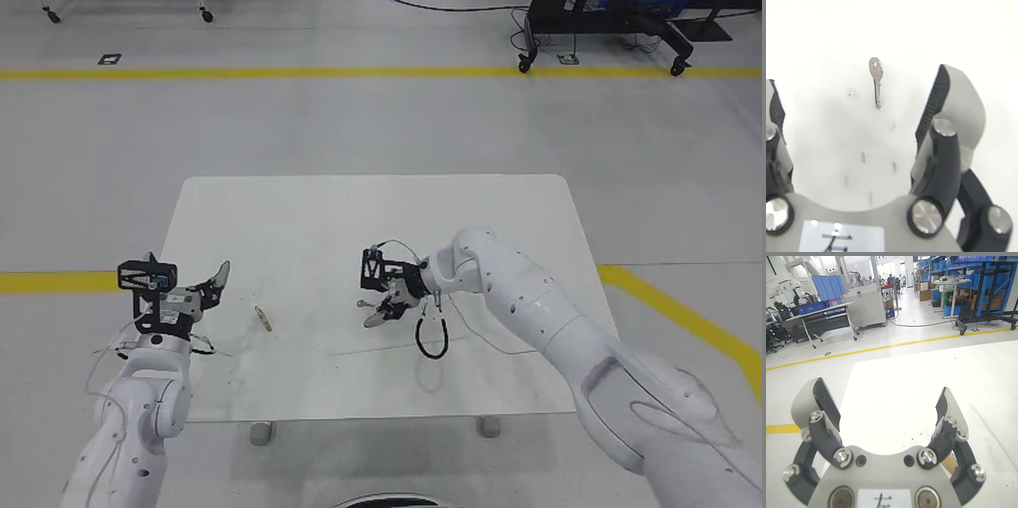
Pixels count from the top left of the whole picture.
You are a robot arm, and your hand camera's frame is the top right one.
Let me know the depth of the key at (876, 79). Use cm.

15.8 centimetres

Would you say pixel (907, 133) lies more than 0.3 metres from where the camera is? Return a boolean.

False

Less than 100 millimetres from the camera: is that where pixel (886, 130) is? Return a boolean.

False

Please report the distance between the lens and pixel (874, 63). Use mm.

157 millimetres

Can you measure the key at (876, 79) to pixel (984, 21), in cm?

9.6 centimetres

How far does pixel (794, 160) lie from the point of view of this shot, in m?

0.167 metres

